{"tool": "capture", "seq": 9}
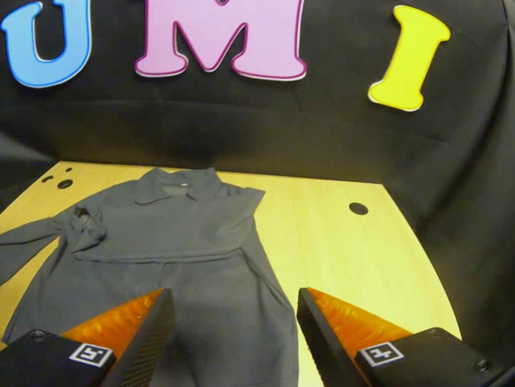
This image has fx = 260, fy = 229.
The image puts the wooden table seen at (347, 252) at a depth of 495 mm.
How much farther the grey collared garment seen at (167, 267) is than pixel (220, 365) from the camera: 143 mm.
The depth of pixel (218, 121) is 570 mm.
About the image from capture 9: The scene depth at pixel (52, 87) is 432 mm.
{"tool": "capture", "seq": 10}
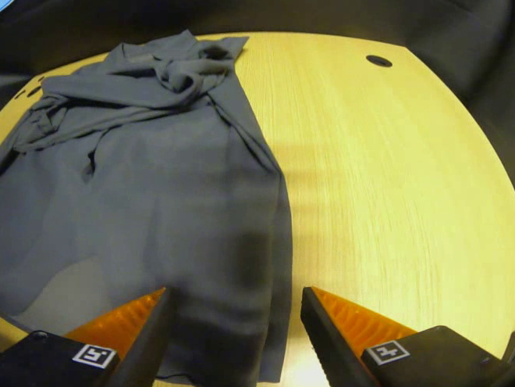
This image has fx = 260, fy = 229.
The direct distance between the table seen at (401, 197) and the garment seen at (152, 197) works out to 248 mm.
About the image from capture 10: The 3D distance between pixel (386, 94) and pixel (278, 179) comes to 255 mm.
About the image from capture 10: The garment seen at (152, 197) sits 222 mm from the camera.
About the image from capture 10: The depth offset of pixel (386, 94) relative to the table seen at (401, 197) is 96 mm.
